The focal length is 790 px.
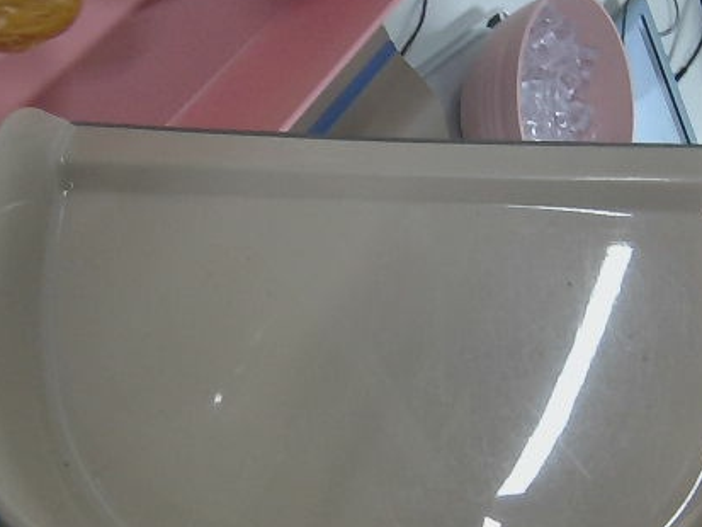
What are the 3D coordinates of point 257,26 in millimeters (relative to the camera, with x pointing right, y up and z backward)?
(-53, 135, -459)

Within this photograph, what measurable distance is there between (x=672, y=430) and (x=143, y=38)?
0.318 meters

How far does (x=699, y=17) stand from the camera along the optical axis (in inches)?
42.40

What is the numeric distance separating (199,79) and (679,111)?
76.4cm

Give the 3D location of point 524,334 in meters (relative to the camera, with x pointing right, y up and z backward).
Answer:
(0.053, -0.022, -0.241)

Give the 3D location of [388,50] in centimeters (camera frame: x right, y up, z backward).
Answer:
(2.5, 14.3, -53.4)

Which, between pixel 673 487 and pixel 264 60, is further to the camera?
pixel 264 60

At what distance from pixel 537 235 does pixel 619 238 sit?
29 millimetres

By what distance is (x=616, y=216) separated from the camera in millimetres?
268

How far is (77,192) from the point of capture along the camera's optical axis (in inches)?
10.62

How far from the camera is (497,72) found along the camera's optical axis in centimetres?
60.8

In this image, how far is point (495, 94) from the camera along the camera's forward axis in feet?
1.985

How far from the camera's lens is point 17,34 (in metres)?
0.330

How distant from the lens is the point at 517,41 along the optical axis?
0.589 meters

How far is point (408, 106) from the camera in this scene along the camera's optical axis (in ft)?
1.811

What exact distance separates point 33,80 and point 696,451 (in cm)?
32.1

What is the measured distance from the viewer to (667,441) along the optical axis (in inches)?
8.83

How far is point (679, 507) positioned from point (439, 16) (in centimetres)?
57.6

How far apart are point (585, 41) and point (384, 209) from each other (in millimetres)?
501
